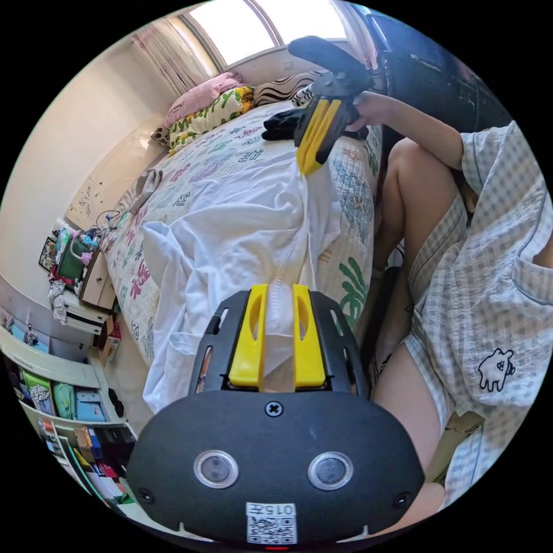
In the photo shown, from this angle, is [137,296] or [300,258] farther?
[137,296]

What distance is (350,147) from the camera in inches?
12.47

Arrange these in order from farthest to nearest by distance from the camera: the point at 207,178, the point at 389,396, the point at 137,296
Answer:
the point at 207,178
the point at 137,296
the point at 389,396

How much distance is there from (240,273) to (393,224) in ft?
1.755

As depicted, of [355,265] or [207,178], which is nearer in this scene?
[355,265]

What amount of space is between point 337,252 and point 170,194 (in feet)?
2.361

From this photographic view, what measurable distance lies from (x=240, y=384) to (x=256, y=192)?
35.0 centimetres

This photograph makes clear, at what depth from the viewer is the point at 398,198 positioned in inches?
14.38

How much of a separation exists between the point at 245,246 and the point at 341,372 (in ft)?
0.671

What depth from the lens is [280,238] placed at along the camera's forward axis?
0.222m

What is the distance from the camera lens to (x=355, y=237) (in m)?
0.288

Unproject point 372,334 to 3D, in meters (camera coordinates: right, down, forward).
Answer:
(0.356, 0.200, 0.540)

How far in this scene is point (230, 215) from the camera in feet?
0.773

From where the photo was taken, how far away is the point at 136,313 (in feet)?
1.097

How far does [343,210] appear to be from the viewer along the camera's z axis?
27.1cm

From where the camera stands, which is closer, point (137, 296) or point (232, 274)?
point (232, 274)

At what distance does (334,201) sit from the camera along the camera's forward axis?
0.854 ft

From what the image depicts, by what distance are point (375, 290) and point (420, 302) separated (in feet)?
0.968

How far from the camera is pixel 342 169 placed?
29.6 centimetres

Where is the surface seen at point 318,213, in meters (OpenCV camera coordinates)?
(0.060, -0.104, 0.232)

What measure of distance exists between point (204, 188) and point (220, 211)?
281mm

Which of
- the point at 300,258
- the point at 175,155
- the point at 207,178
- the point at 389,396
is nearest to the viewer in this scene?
the point at 300,258

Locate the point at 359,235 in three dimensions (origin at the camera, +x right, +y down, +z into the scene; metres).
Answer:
(0.162, -0.094, 0.297)
